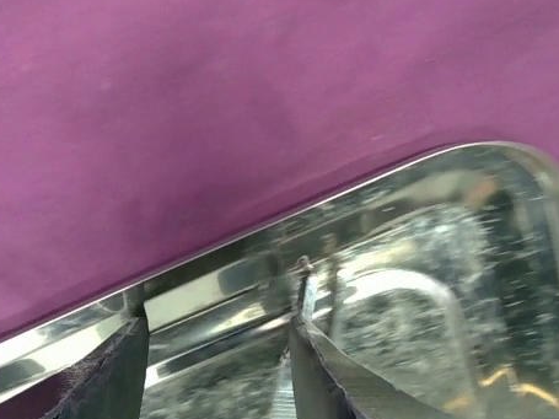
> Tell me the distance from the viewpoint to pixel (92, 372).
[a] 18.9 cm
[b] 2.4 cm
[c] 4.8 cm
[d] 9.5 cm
[d] 9.5 cm
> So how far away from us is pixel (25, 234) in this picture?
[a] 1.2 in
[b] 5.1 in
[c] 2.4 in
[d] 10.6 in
[b] 5.1 in
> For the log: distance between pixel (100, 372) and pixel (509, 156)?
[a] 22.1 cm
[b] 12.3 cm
[b] 12.3 cm
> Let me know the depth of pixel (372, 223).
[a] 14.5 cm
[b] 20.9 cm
[a] 14.5 cm
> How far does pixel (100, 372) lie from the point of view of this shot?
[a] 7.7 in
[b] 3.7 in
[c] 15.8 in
[b] 3.7 in
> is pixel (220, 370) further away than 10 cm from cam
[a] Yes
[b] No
[a] Yes
